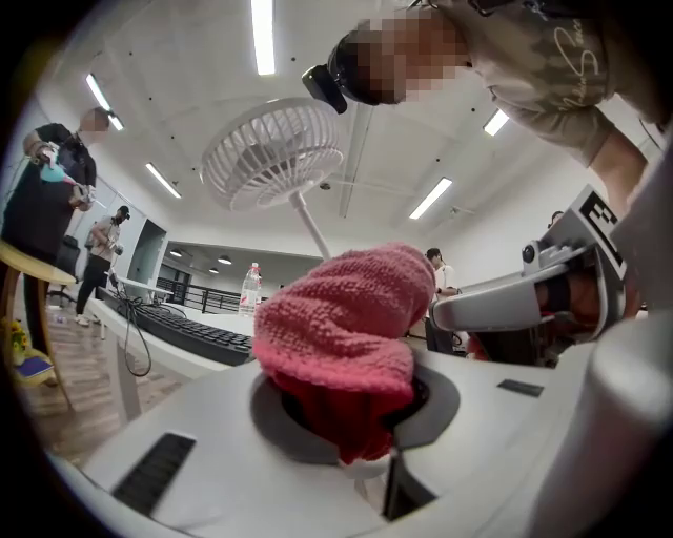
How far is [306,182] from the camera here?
137 mm

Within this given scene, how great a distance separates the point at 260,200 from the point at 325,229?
3.910 metres

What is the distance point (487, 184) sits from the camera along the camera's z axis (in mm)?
2274

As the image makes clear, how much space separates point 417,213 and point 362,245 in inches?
62.34

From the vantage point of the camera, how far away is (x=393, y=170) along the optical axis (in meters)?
2.715

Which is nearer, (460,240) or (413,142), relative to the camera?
(413,142)

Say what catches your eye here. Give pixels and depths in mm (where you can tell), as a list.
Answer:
- fan (274, 153): 91 mm
- cloth (342, 330)

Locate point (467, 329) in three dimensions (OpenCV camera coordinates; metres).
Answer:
(0.080, 0.046, 0.088)

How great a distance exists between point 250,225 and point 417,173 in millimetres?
4001

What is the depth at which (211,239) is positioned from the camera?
10.823 feet

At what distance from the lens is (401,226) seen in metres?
4.173

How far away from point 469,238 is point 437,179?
4.860 ft

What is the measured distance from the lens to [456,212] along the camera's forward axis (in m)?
2.835

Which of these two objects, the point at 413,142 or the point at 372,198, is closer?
the point at 413,142

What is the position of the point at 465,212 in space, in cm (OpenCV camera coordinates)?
(269.8, -114.0, 312.5)

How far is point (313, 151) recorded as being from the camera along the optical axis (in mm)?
105

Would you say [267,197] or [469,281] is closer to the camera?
[267,197]

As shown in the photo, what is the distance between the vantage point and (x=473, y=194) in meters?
2.619
